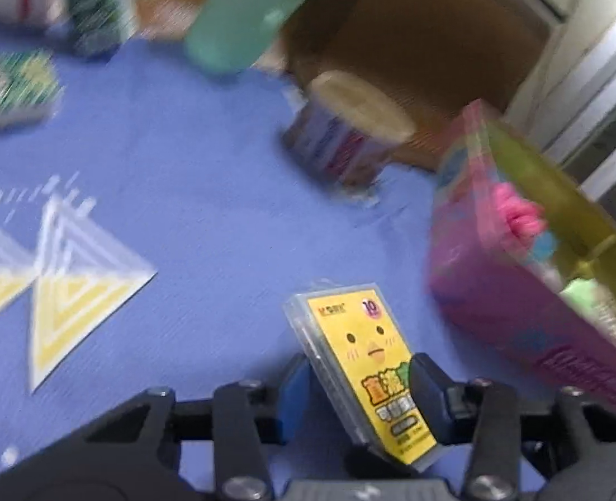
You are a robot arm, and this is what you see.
Now find how far the blue tablecloth near (x=201, y=195) is from the point at (x=429, y=335). I need it in inches. Answer in JSON. -> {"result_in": 6.1}
For the point at (x=233, y=270) and the point at (x=484, y=437), how much farther from the camera is the first? I need it in inches. Answer in JSON. -> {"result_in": 5.3}
Which is farther away in this picture, the point at (x=387, y=403) or the point at (x=71, y=78)? Answer in JSON. -> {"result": "point at (x=71, y=78)"}
depth of the yellow chick label near (x=368, y=357)
I need it in inches. Answer in JSON. -> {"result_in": 6.4}
